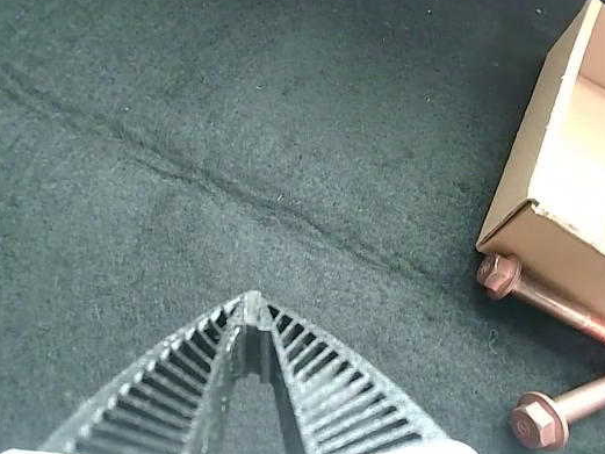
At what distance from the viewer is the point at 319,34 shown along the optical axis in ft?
0.86

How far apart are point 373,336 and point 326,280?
1.05 inches

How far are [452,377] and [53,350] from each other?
137 millimetres

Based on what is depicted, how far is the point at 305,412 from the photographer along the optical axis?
0.300ft

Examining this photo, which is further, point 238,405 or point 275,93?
point 275,93

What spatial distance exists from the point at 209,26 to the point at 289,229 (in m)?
0.11

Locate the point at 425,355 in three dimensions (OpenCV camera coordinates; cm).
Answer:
(4.6, 4.8, 19.7)

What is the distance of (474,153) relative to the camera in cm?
25.3

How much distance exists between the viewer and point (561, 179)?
263mm

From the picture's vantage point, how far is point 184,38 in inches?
9.36

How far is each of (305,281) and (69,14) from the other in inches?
6.05

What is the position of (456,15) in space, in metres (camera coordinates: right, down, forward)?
(0.087, -0.120, 0.300)

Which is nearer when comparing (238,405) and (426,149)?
(238,405)

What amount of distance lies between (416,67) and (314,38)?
0.06 m

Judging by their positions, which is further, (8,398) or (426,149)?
(426,149)

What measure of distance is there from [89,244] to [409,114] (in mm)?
155

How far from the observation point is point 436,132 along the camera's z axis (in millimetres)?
252

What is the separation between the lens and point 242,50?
24.3 centimetres

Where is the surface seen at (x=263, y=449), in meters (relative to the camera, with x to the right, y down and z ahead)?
(-0.012, 0.070, 0.167)

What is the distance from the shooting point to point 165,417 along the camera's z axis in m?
0.09

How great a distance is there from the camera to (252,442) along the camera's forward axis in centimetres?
16.7
